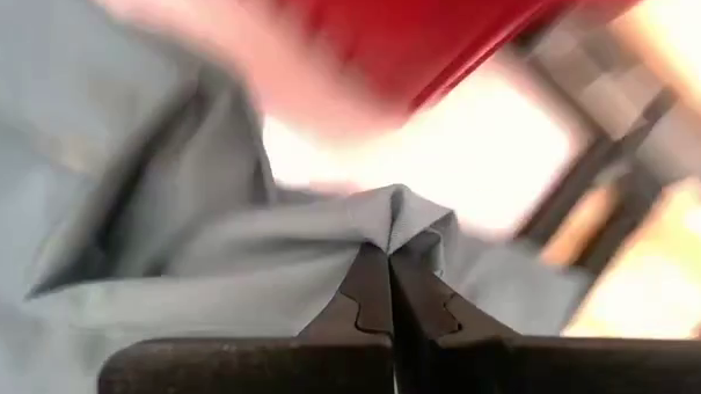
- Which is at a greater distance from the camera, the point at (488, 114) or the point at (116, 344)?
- The farther one is the point at (488, 114).
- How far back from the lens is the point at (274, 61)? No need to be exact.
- About 29 cm.
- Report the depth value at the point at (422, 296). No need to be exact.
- That's 7 cm.
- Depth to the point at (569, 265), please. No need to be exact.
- I'd say 31 cm.
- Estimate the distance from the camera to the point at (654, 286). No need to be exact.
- Maybe 32 cm.
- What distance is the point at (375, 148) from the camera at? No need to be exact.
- It's about 30 cm away.
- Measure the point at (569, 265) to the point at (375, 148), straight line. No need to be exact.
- 19 cm or so.
